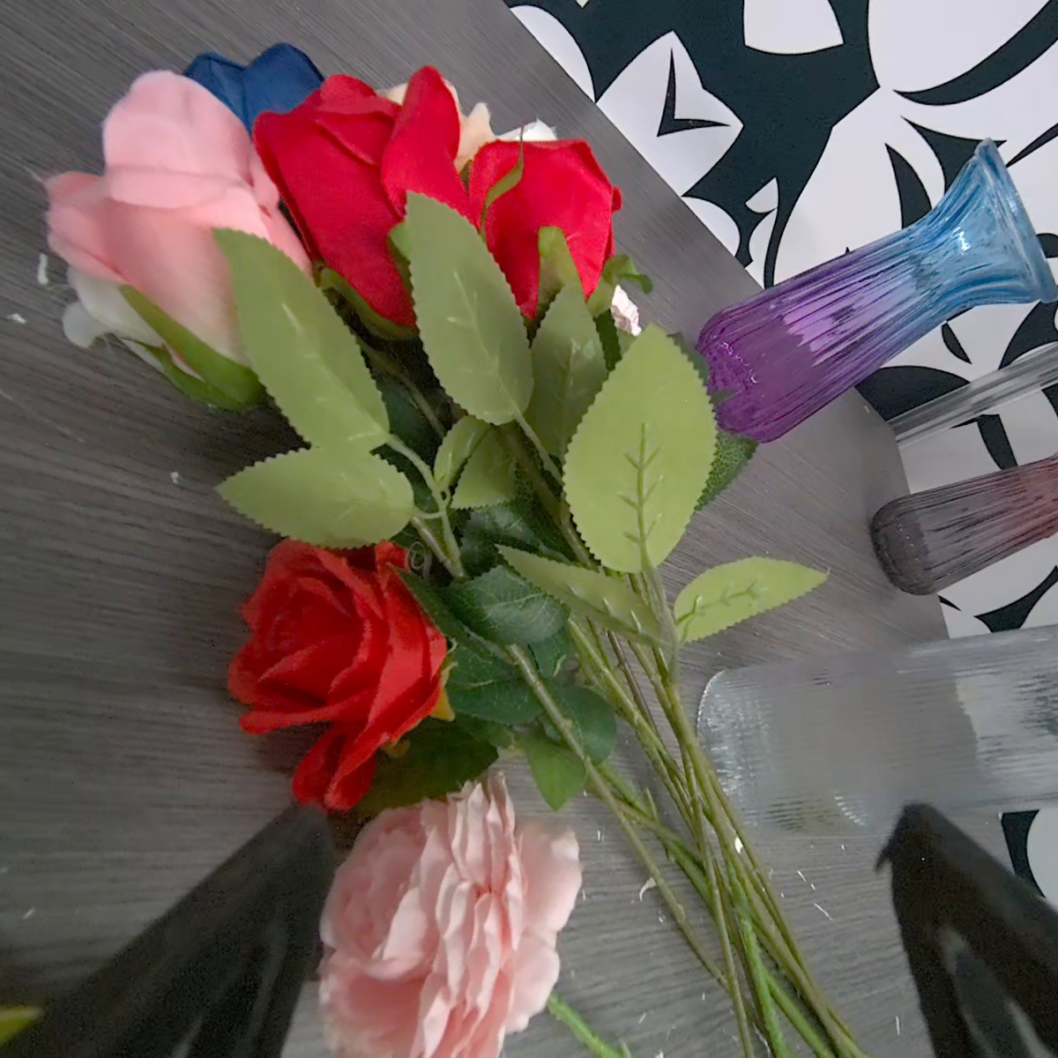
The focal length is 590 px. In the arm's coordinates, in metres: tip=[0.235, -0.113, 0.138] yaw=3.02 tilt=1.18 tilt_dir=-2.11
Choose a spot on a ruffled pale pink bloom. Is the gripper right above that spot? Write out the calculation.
Ruffled pale pink bloom: pixel (449, 915)
Where the gripper would land: (282, 867)
Offset right in the picture ≈ 0.023 m
Offset up in the picture ≈ -0.010 m
Picture right, in the arm's axes = (cos(yaw), sin(yaw)) = (cos(3.02), sin(3.02)) = (-0.993, 0.121)
Picture up, in the arm's axes = (-sin(yaw), cos(yaw)) = (-0.121, -0.993)
Move = offset right * picture right + offset up * picture up = 0.023 * (-0.993, 0.121) + (-0.010) * (-0.121, -0.993) = (-0.022, 0.013) m
Target = tip + move = (0.235, -0.113) + (-0.022, 0.013) = (0.213, -0.100) m
Distance to move = sqrt((-0.022)^2 + 0.013^2) = 0.026 m
Lined up (within 0.02 m)? 0.026 >= 0.02, so no
